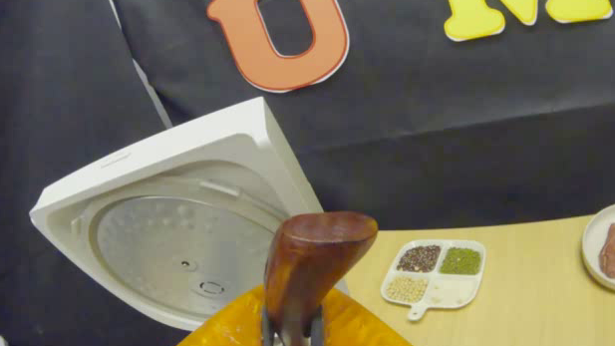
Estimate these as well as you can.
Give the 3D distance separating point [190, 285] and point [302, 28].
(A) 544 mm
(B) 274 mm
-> (A) 544 mm
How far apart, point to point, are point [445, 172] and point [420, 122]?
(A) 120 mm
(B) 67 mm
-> (A) 120 mm
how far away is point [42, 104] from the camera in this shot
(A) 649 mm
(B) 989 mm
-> (A) 649 mm
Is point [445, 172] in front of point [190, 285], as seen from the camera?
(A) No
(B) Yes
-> (A) No
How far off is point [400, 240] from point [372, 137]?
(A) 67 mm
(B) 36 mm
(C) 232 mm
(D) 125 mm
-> (C) 232 mm
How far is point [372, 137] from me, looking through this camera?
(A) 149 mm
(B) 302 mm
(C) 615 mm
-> (C) 615 mm
